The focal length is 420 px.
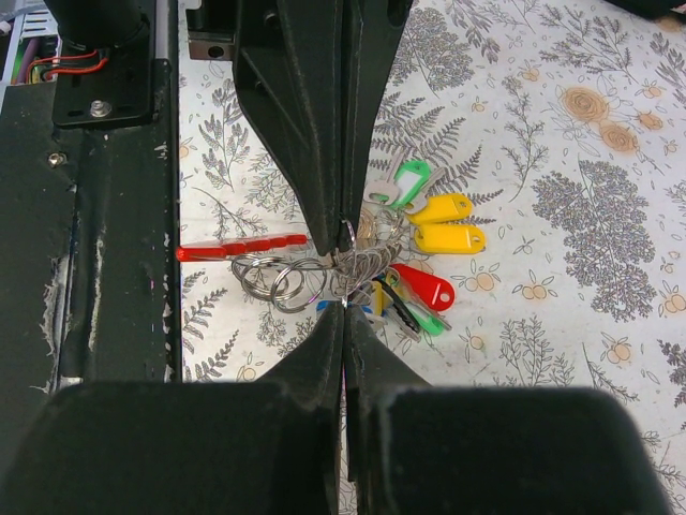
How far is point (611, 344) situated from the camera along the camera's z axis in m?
0.263

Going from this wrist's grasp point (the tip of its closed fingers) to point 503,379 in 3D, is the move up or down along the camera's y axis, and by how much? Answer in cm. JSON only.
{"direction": "down", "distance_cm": 5.1}

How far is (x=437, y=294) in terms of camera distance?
0.855 ft

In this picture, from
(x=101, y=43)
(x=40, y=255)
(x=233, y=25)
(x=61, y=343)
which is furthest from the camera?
(x=101, y=43)

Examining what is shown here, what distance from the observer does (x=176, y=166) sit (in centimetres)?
30.3

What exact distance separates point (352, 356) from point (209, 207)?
0.737 feet

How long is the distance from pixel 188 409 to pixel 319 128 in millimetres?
111

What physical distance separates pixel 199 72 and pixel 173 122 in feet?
0.184

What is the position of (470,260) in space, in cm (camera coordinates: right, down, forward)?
(8.3, -0.1, 28.3)

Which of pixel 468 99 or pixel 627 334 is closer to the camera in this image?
pixel 627 334

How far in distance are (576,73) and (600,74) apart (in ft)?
0.074

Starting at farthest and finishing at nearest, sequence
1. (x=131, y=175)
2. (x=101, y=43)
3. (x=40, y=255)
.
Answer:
(x=101, y=43) → (x=131, y=175) → (x=40, y=255)

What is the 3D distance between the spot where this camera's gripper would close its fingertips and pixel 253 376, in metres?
0.119

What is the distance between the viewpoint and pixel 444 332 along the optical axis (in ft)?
0.856

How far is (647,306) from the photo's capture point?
27.5 centimetres

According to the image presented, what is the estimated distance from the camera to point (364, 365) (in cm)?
8.9

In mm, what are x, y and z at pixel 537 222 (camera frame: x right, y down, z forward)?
(136, -28, 298)

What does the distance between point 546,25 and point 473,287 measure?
0.288 m

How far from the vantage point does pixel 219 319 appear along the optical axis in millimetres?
257

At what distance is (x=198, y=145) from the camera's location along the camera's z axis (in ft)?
1.023

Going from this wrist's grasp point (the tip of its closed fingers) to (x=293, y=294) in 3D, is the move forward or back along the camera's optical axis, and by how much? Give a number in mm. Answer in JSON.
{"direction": "forward", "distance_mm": 117}

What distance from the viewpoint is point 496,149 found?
0.325 m

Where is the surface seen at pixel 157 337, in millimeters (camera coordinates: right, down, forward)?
(-113, 45, 249)

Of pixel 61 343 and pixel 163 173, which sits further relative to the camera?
pixel 163 173

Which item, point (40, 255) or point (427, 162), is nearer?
point (40, 255)

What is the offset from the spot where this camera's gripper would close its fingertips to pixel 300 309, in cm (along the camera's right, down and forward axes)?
(-2.8, 1.1, 11.3)
